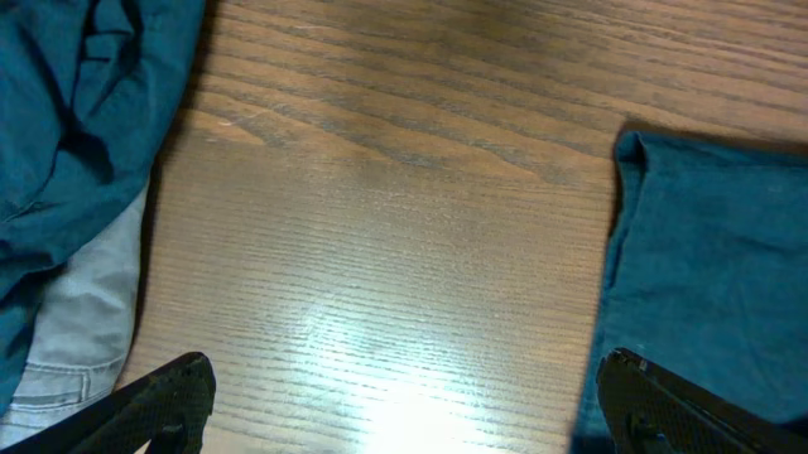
(1) Lining up with the navy garment at (96, 56) — what's the left/right and up/down move for the gripper, in cm? A rough figure will do. Digits only. Count left and down as positive.
Solution: [+15, -6]
(2) Under 10 cm from my fingertips to the cloth at (85, 317)?
Solution: no
(3) Please tell me the depth of the navy garment at (96, 56) as seen from the camera. In cm, please. A rough figure will do. Digits only.
Solution: 20
